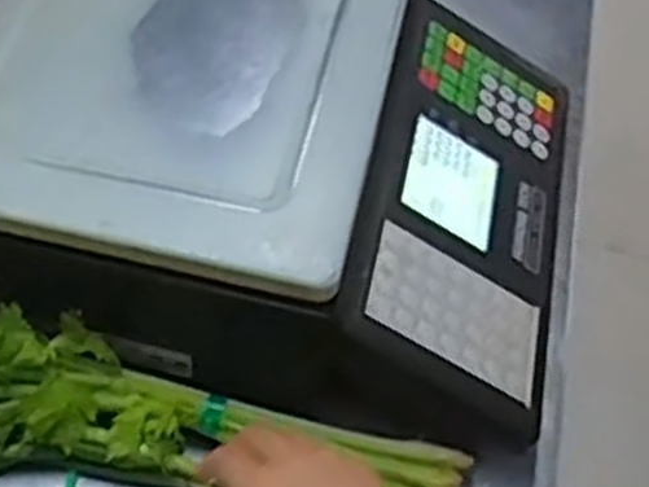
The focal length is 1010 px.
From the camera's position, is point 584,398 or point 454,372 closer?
point 454,372

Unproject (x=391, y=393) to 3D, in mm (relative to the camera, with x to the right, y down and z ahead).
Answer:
(40, 91, 634)

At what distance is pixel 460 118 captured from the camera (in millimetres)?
744

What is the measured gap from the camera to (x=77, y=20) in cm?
68.3

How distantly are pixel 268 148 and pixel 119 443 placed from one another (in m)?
0.207

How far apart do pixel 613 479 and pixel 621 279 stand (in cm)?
39.8

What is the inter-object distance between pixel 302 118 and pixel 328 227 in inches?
3.36

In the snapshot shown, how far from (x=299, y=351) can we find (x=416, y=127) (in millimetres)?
194

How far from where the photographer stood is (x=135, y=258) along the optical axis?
0.580m

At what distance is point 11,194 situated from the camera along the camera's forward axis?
58.5 cm

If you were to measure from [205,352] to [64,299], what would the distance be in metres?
0.098

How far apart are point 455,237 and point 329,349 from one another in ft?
0.415

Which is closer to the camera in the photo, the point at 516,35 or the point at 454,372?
the point at 454,372

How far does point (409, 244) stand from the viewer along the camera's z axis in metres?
0.656

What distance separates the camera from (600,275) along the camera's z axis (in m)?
1.954

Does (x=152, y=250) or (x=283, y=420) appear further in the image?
(x=283, y=420)

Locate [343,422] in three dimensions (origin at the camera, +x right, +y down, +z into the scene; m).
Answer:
(0.011, 0.114, 0.655)

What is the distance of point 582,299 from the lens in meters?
1.975

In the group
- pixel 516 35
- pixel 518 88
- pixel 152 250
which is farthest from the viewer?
pixel 516 35

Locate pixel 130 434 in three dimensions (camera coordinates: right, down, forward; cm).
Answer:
(-12.1, 12.0, 62.7)

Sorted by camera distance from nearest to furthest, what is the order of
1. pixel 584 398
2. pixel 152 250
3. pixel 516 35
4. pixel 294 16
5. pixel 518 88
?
pixel 152 250 → pixel 294 16 → pixel 518 88 → pixel 516 35 → pixel 584 398

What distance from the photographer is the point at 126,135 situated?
62.2 centimetres

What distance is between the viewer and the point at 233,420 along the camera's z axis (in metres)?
0.648
